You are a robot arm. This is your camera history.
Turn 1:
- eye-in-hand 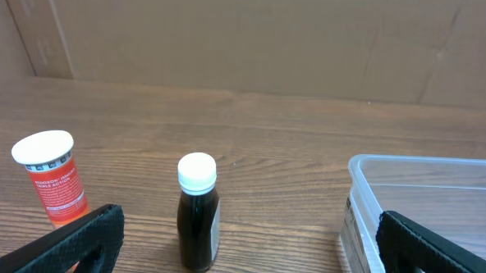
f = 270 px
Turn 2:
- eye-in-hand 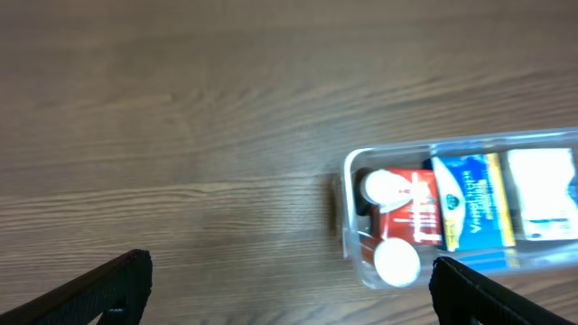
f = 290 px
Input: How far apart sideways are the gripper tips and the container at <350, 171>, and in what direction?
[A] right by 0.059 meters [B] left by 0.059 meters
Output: A
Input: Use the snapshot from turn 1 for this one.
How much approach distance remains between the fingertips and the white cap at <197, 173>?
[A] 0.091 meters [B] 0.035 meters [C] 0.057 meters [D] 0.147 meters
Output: A
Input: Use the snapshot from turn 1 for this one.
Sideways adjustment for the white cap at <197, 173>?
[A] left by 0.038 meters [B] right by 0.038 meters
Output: A
